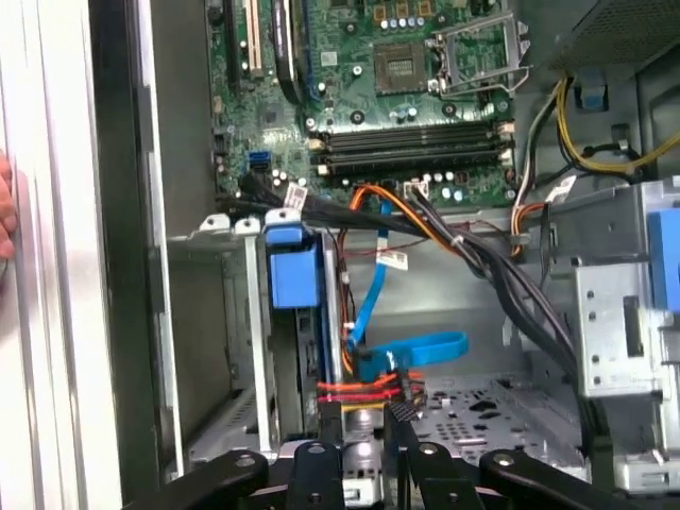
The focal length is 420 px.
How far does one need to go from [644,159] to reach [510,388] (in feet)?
0.644

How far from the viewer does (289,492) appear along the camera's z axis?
95 millimetres

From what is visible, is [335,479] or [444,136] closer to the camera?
[335,479]

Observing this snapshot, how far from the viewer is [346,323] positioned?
0.286 metres

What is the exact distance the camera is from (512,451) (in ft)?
0.367

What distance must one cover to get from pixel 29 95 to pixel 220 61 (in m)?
0.186

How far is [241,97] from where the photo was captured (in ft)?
1.156

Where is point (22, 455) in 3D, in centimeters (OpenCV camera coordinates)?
(-28.5, 17.7, 37.8)

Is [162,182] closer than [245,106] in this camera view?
Yes

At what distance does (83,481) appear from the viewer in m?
0.376

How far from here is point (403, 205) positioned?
0.295 meters

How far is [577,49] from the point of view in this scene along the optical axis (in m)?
0.281

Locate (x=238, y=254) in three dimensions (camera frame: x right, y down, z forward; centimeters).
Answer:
(-8.5, -0.5, 36.5)

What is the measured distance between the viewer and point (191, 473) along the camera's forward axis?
102 mm

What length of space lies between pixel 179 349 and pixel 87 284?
0.182m

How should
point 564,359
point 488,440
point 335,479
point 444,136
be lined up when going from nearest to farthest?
1. point 335,479
2. point 564,359
3. point 488,440
4. point 444,136

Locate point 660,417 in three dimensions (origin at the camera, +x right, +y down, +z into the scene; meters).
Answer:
(0.152, 0.074, 0.197)

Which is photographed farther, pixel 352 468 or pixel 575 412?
pixel 575 412

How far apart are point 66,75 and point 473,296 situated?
1.358ft

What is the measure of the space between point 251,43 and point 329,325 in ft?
0.818

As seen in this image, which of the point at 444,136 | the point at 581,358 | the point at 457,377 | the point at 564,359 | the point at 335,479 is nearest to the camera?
the point at 335,479

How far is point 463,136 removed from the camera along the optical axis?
0.337 metres

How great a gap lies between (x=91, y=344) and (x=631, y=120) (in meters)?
0.504
